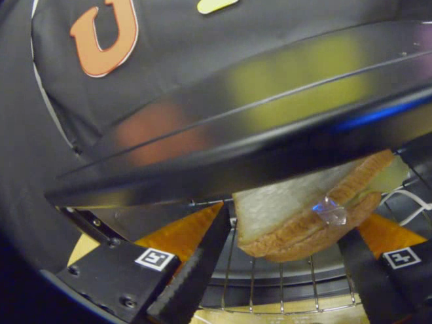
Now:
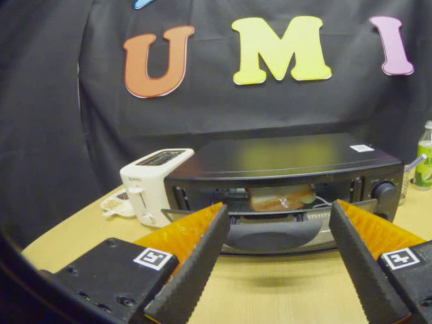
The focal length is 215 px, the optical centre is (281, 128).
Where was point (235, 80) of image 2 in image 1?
[202, 10]
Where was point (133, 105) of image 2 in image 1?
[97, 87]
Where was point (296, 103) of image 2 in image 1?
[292, 14]
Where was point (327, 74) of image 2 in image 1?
out of view
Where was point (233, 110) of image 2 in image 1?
[209, 46]
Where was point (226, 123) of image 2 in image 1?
[206, 66]
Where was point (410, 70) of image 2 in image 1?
out of view
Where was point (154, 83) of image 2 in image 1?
[110, 53]
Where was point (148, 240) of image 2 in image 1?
on the gripper
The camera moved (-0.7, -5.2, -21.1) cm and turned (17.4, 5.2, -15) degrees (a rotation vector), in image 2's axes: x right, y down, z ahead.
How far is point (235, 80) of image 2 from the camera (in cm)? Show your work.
In image 1: (202, 10)
Lens distortion: too large to triangulate
Depth by eye: about 71.4 cm
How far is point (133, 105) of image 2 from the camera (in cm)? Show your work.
In image 1: (97, 87)
Lens distortion: too large to triangulate
Depth by eye: about 67.5 cm
